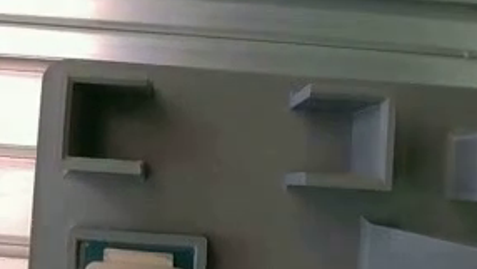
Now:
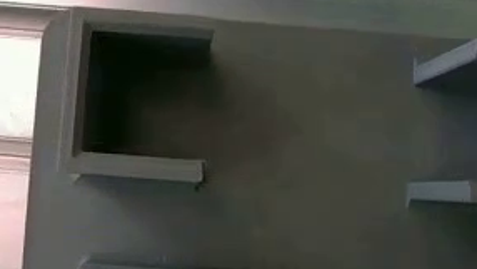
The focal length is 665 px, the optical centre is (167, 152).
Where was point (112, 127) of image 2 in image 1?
[89, 137]
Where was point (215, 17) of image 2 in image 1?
[158, 63]
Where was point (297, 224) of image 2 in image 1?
[212, 201]
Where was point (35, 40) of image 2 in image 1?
[37, 79]
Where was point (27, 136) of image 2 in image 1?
[32, 144]
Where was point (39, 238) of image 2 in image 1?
[41, 212]
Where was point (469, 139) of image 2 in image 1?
[327, 144]
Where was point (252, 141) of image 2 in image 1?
[182, 146]
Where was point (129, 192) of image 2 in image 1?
[101, 182]
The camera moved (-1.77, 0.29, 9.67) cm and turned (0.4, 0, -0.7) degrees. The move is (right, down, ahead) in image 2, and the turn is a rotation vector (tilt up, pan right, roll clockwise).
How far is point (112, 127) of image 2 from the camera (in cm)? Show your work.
Same point in image 1: (89, 137)
Lens distortion: small
With the camera's turn undone = (89, 137) rotated by (-0.4, 0, 0.7) degrees = (89, 141)
Disparity in x = 89 - 112 = -23 px
Pixels from centre = 89 - 167 = -78 px
Depth = (focal length * move right - pixels from centre * move ahead) / disparity = (665 * (-1.77) - (-78) * 9.67) / (-23) = (-1177.05 - (-754.26)) / (-23) = -422.79 / (-23) = 18.4 cm
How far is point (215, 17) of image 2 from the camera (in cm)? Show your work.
Same point in image 1: (158, 63)
Lens distortion: small
With the camera's turn undone = (158, 63) rotated by (-0.4, 0, 0.7) degrees = (159, 68)
Disparity in x = 159 - 215 = -56 px
Pixels from centre = 159 - 167 = -8 px
Depth = (focal length * move right - pixels from centre * move ahead) / disparity = (665 * (-1.77) - (-8) * 9.67) / (-56) = (-1177.05 - (-77.36)) / (-56) = -1099.69 / (-56) = 19.6 cm
